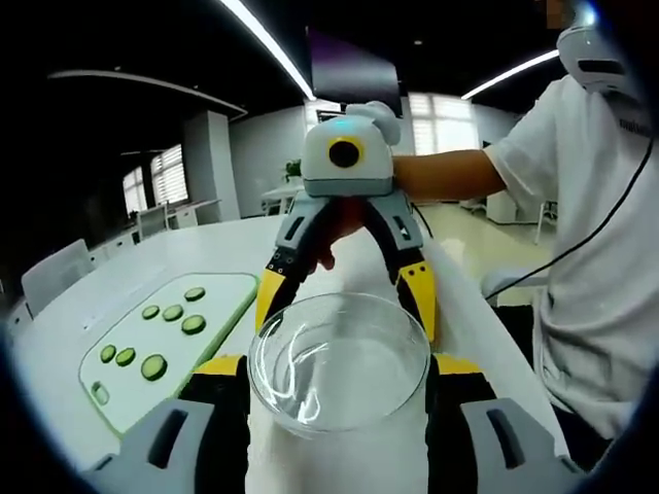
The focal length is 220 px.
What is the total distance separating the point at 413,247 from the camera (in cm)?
15.2

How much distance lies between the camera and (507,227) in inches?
101.67

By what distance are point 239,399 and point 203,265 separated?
0.385 meters

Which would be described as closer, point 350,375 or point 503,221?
point 350,375

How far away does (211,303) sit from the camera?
23.6cm

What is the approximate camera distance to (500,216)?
269.5 centimetres

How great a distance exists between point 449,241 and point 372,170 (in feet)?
8.424

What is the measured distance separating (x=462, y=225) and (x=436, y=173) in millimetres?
3156

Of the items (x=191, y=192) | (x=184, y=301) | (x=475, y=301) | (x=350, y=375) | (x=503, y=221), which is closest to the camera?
(x=350, y=375)

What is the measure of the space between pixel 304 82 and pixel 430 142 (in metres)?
2.904

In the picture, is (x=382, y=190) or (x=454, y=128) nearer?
(x=382, y=190)

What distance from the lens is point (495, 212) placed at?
278.5cm

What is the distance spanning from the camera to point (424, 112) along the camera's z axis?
12.459 feet

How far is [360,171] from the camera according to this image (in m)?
0.160

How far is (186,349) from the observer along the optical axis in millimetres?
156

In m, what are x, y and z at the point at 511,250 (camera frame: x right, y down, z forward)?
(1.986, -0.001, 1.885)

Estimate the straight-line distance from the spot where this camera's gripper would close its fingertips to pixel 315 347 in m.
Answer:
0.028

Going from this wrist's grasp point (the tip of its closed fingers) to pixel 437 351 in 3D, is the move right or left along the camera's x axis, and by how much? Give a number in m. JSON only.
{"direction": "right", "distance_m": 0.083}

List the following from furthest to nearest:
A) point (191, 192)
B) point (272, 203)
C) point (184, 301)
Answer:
1. point (191, 192)
2. point (272, 203)
3. point (184, 301)

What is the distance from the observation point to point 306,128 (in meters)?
4.222

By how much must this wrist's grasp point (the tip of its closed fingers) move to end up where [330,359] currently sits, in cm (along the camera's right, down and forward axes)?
(-0.2, 2.7, 1.7)

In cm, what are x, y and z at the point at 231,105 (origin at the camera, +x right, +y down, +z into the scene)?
(-209.7, -289.5, 325.3)

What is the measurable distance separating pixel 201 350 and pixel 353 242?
1.032ft

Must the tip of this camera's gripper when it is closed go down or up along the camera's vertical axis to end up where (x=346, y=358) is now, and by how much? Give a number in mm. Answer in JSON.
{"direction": "down", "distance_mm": 26}

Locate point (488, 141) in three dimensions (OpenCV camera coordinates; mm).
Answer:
(3594, -2577, 3721)

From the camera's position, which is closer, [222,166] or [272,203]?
[272,203]

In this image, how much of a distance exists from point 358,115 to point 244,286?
24.5 centimetres
